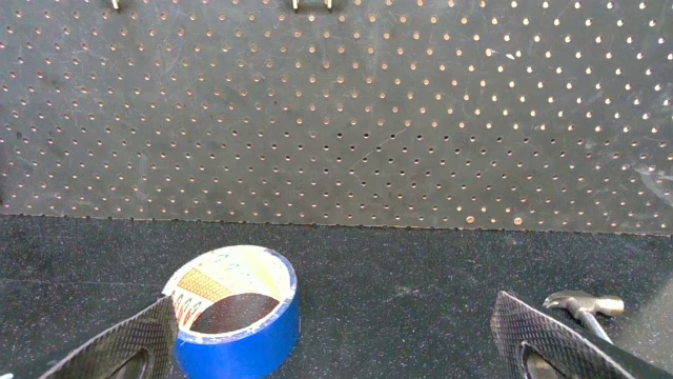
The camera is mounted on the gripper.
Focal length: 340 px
Find the tape roll. Give the pixel, then the depth in metres. If something is missing from the image, reply 'unknown'. (237, 317), 0.269m
Which way, and how far, should the hand shift sideways to be centered on the hammer at (586, 303)? Reply in plain English. If something is missing from the image, reply 'unknown'. Approximately 0.195m to the right.
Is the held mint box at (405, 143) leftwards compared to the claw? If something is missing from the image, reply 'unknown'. unknown
